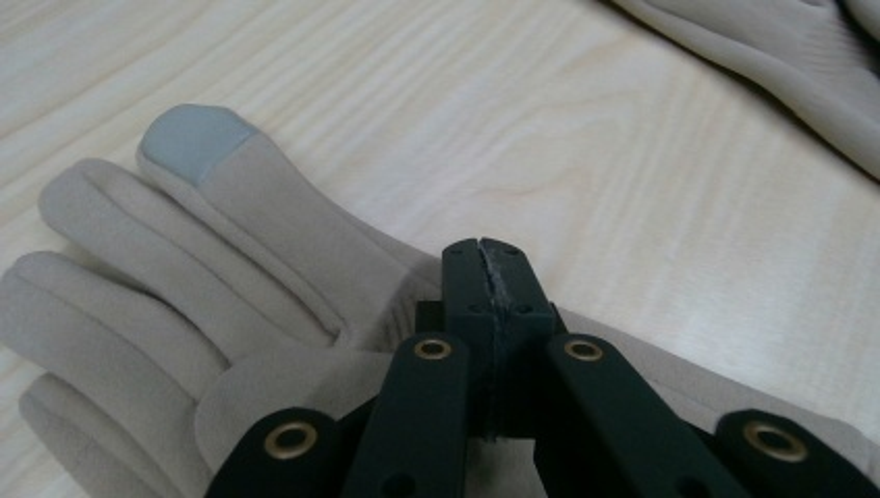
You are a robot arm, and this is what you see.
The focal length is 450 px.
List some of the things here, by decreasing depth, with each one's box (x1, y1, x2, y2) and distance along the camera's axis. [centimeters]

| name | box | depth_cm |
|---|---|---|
| beige glove | [614, 0, 880, 178] | 14.7 |
| beige glove | [0, 106, 878, 496] | 11.4 |

